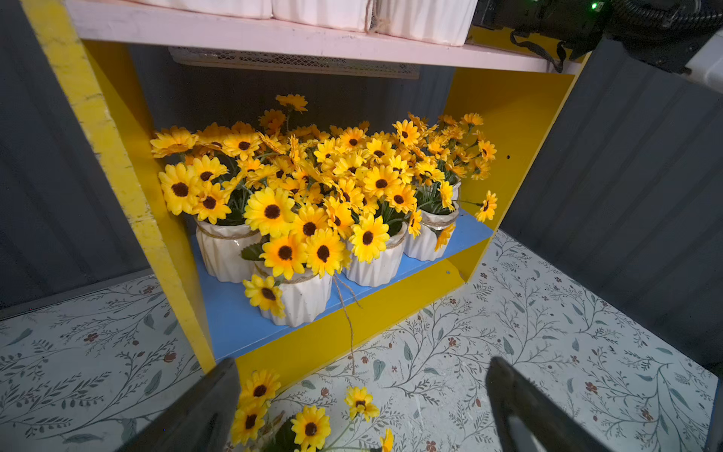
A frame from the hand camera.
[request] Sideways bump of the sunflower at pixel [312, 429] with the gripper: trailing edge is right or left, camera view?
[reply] right
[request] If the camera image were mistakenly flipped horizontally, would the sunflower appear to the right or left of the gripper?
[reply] right
